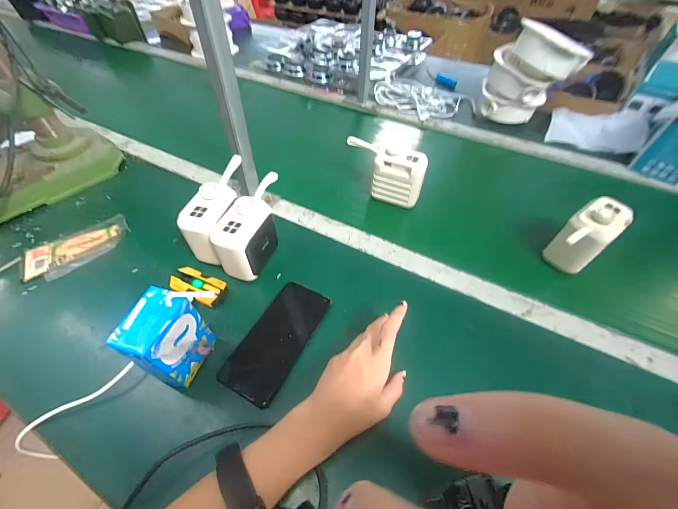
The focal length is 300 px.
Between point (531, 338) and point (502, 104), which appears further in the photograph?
point (502, 104)

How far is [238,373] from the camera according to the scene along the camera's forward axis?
0.35 meters

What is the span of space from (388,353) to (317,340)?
0.346 ft

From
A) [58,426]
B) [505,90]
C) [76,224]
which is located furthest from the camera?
[505,90]

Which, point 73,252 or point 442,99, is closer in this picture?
point 73,252

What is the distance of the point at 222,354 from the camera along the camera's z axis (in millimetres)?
364

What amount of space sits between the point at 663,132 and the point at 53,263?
1.11 metres

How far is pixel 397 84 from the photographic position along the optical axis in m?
0.85

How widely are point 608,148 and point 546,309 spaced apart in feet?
1.83

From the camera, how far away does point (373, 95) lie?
0.81 meters

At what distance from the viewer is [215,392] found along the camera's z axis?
338 millimetres

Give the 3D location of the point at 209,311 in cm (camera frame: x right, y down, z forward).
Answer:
(-17.3, 7.6, 39.6)

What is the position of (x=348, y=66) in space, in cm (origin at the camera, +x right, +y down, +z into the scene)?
(2.8, -53.7, 84.8)

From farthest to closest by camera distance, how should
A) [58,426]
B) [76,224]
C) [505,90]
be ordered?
[505,90], [76,224], [58,426]

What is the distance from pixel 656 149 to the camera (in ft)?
1.96

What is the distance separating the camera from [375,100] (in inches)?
31.76

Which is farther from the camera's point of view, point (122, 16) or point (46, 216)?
point (122, 16)

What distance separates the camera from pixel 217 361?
0.36 metres

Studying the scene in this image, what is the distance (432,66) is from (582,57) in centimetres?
47.0

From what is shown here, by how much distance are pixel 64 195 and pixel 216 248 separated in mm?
396

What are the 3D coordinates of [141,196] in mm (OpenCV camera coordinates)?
(-371, -108, 556)

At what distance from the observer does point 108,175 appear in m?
0.60

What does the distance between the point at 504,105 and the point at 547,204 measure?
268 mm
